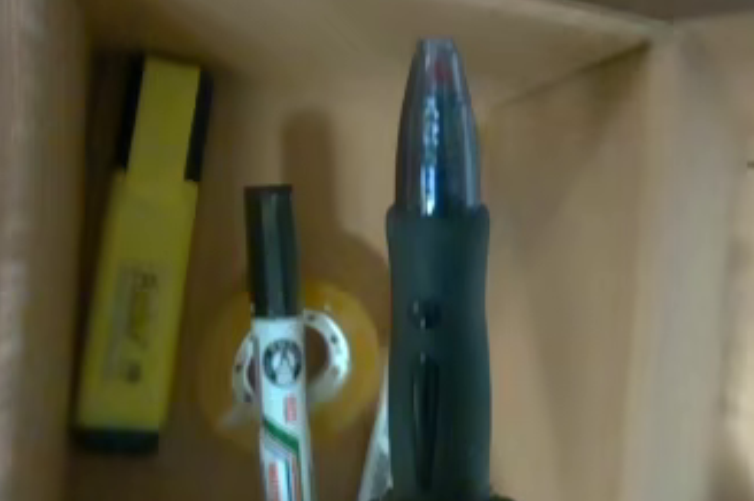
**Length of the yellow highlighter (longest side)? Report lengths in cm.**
~11.4 cm

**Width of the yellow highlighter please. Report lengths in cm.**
~2.4 cm

